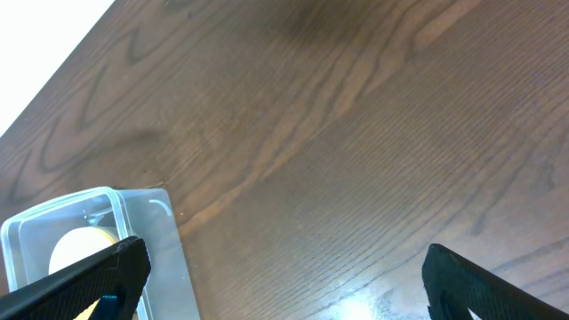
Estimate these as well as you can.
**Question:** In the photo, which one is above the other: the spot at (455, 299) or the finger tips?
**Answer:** The finger tips.

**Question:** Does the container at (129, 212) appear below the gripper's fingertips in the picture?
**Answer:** No.

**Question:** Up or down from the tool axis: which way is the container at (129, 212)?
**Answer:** down

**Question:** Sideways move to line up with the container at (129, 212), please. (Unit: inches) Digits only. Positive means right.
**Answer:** -6.4

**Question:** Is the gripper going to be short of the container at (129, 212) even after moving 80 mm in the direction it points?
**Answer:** Yes.

